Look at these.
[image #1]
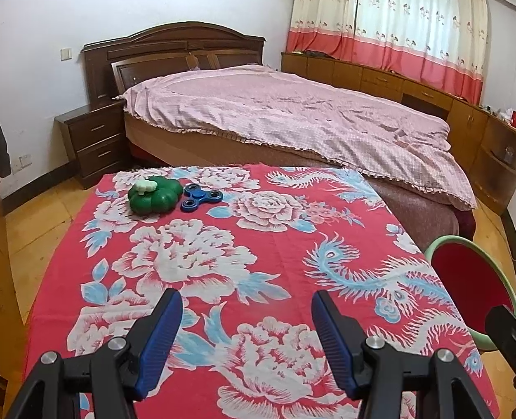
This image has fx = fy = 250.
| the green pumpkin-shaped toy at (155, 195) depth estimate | 37.3 cm |
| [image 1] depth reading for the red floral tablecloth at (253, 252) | 32.4 cm |
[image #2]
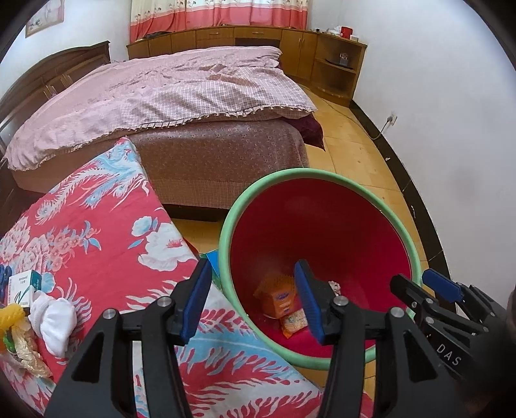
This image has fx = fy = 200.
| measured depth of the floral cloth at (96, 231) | 17.1 cm |
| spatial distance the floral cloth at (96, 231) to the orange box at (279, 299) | 31.4 cm |
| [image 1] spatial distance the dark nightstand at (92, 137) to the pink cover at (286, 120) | 122.2 cm |
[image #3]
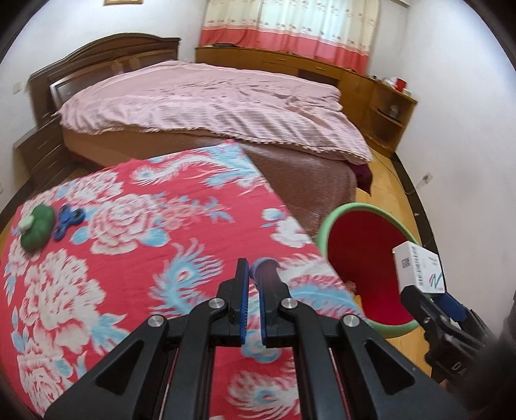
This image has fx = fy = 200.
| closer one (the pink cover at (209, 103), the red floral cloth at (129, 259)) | the red floral cloth |
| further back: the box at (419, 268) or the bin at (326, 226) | the bin |
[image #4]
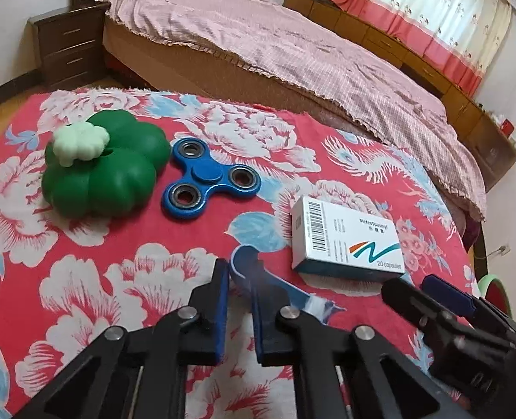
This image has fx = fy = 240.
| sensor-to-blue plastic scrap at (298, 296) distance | 12.5 cm |
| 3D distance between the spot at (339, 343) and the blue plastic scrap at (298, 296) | 5.5 cm |
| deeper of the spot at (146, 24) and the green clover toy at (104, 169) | the spot at (146, 24) |
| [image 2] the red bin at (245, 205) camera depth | 22.0 cm |
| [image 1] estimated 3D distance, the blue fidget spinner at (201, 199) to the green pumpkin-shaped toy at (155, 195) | 7.6 cm |
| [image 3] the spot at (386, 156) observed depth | 189.8 cm |
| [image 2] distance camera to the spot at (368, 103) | 141.1 cm |
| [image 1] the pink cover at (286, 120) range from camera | 98.7 cm |
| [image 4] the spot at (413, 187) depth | 27.3 cm |
